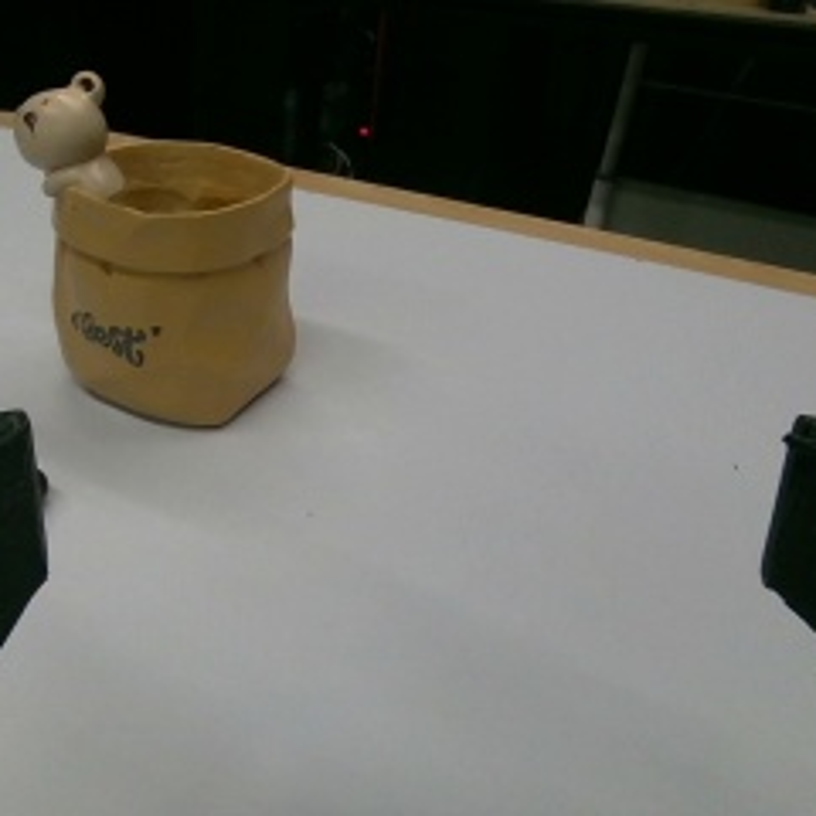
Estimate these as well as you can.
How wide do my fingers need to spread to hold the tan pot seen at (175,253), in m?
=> 0.076 m.
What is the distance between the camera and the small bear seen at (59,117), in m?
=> 0.215 m.
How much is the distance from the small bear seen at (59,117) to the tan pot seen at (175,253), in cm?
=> 5.3 cm.
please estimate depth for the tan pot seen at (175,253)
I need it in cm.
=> 21.4 cm.
